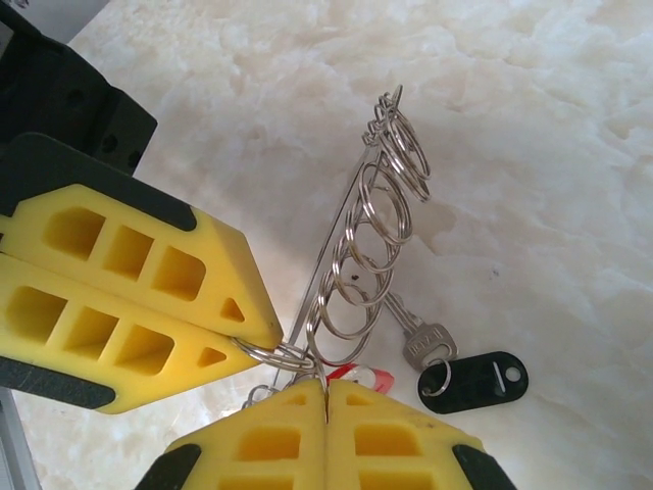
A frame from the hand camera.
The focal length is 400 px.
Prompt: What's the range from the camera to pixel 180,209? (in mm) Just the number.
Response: 93

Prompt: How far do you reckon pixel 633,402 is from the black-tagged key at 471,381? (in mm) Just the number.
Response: 62

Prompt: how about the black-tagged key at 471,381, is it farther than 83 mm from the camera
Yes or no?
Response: Yes

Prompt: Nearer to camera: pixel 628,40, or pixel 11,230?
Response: pixel 11,230

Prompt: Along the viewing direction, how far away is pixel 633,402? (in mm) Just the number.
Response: 161

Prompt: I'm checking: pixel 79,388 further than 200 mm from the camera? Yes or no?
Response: No

